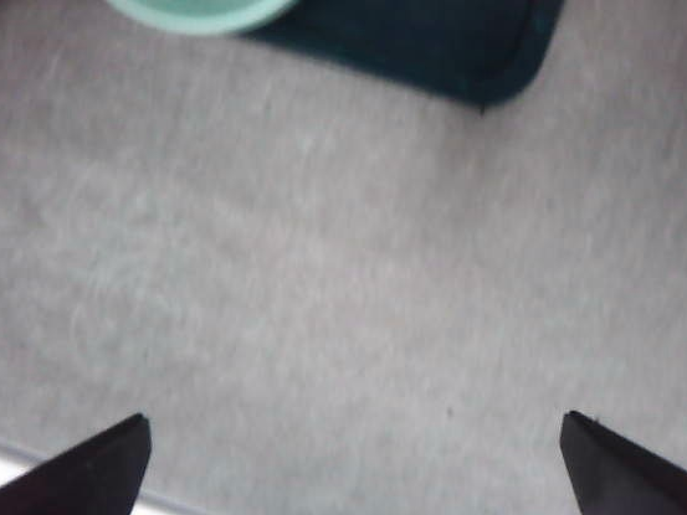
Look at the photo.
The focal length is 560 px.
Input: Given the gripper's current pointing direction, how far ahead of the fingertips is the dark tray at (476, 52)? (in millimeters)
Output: 175 millimeters or so.
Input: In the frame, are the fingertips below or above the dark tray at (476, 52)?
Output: The fingertips appear below the dark tray at (476, 52) in the frame.
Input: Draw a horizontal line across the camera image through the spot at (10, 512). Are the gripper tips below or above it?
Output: In the camera image, the gripper tips are above the spot at (10, 512).
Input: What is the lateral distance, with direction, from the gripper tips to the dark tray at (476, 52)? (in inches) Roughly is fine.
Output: For the dark tray at (476, 52): 2 inches to the right.
